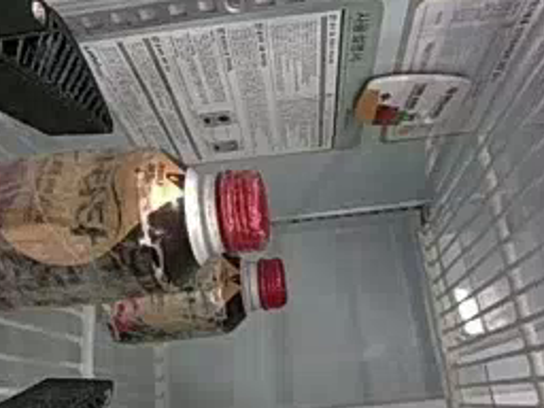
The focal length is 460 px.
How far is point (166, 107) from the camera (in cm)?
29.1
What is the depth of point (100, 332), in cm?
32.9
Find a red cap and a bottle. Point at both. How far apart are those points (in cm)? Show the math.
Red cap: at (243, 202), depth ~ 18.2 cm
Bottle: at (81, 228), depth ~ 17.7 cm
Difference across the image ~ 6.3 cm
Depth difference = 18.2 - 17.7 = 0.5 cm
Distance = sqrt(difference across the image**2 + depth difference**2) = sqrt(6.3**2 + 0.5**2) = 6.3 cm
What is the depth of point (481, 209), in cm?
32.7
